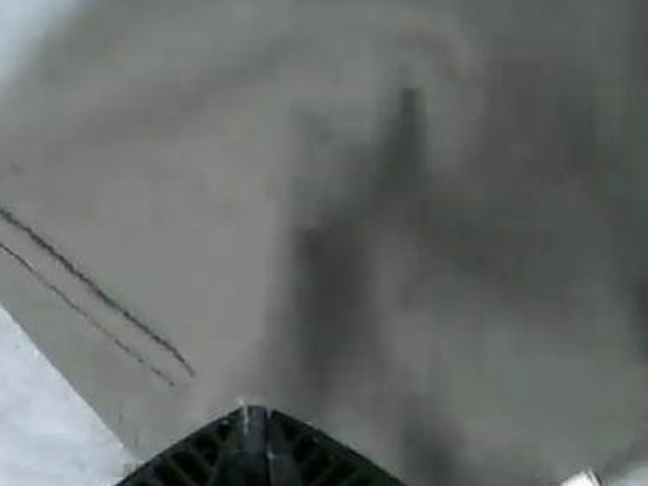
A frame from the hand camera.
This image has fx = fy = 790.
> How far is point column 207, row 11 from me, looking through this camera in m?
0.18m
> What is the distance between point column 641, row 249 and the olive shirt near column 456, row 205, measured point to point in m?
0.04m
> how far point column 256, row 285 from point column 52, row 56
(in m)
0.07m
> Tell me how far into the scene the olive shirt near column 456, row 205 sits, measured from the camera. (in m)
0.16m
> what depth is point column 589, row 223 at
(in m)
0.16m
> How much depth separates point column 641, row 249 from point column 52, row 56 in m?
0.04m
> Along the viewing direction, how far away is point column 256, row 285 in m?
0.17m
> What depth would a depth sensor at the camera report for point column 370, row 160 in m?
0.17m
